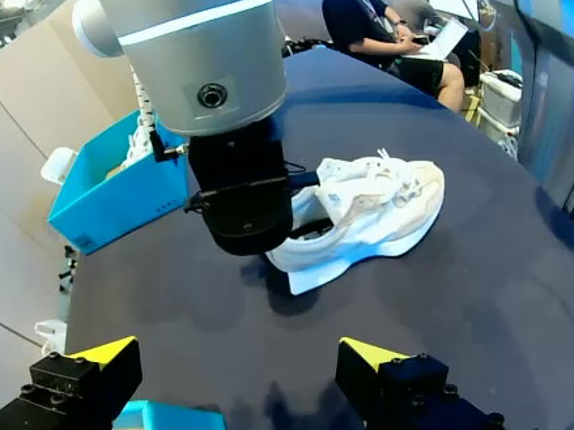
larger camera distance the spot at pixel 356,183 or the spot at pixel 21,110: spot at pixel 21,110
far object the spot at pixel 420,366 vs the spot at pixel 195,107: spot at pixel 195,107
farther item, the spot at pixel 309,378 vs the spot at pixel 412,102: spot at pixel 412,102
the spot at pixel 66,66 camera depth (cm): 169
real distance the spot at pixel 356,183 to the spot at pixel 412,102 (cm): 42
